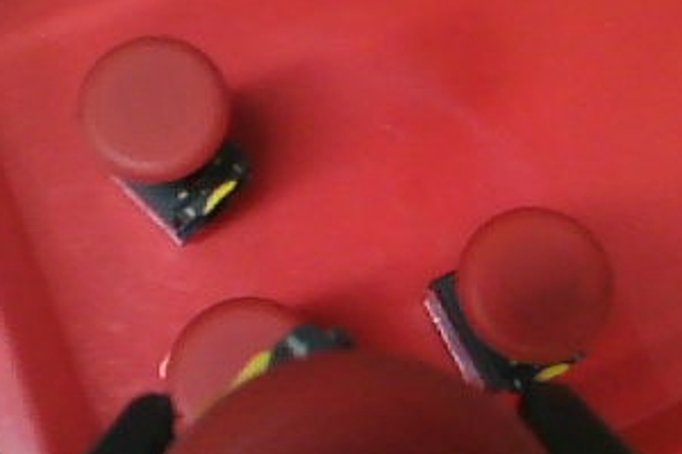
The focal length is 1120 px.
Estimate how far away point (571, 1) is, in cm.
37.7
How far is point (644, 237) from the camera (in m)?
0.35
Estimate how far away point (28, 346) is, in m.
0.31
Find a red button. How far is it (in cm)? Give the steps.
Pixel: (155, 96)
Opposite edges: (82, 110), (228, 110)
Span in the image = 228 - 82 = 146 px
Actual span ≈ 3.6 cm
Distance = focal length × actual span / span in the image = 1120 × 3.6 / 146 = 27.6 cm
